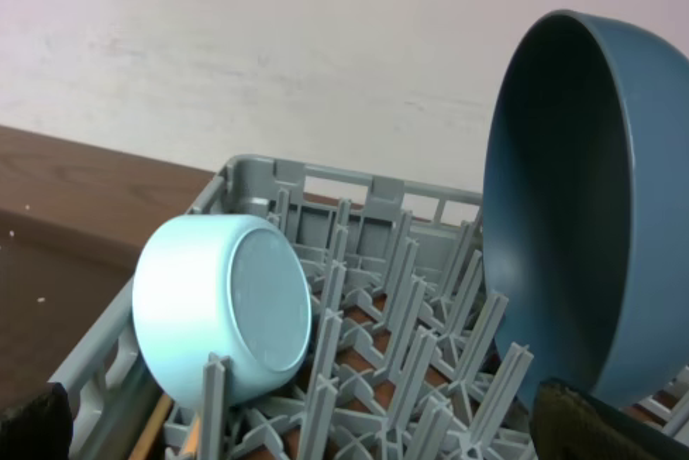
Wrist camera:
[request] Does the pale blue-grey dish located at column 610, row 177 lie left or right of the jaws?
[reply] Right, judging by the image.
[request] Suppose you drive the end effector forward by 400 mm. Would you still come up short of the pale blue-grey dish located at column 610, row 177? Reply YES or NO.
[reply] NO
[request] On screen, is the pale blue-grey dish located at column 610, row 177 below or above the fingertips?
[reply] In the image, the pale blue-grey dish located at column 610, row 177 is above the fingertips.
